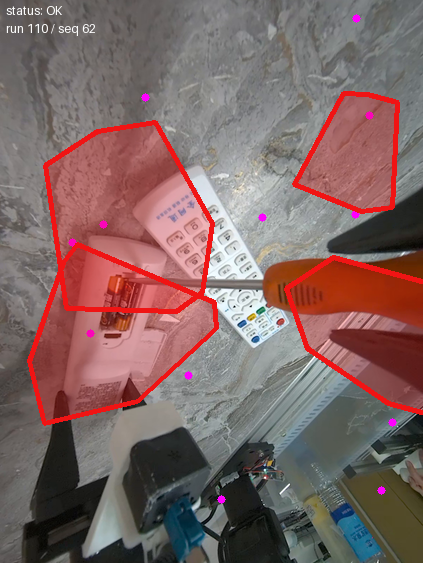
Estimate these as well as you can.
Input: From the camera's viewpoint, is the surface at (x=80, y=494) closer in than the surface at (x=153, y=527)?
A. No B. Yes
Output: A
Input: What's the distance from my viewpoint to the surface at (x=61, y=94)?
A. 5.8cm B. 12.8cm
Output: B
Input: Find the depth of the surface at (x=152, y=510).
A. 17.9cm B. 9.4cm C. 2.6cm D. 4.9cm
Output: B
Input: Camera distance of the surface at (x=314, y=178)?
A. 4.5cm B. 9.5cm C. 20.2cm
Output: C
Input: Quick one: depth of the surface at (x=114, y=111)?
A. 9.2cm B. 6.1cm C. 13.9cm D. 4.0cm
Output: C
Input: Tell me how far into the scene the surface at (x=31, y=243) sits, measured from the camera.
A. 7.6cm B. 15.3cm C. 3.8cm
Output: B
